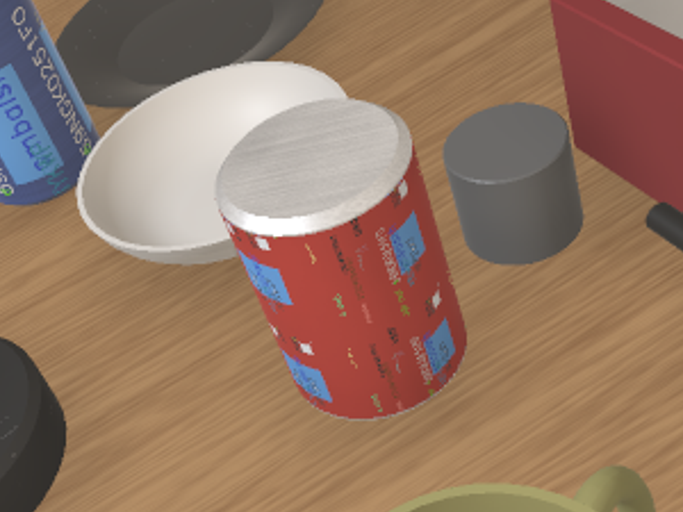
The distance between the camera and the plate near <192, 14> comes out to 75.9 centimeters.
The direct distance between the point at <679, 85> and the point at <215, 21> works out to 36.1 centimeters.
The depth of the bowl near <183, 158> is 64.0 centimeters.
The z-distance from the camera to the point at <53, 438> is 50.6 centimeters.
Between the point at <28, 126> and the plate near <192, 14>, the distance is 17.3 centimeters.
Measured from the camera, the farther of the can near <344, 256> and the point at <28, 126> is the point at <28, 126>.
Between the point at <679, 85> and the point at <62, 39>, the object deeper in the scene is the point at <62, 39>.
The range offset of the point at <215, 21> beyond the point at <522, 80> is 12.0 centimeters.
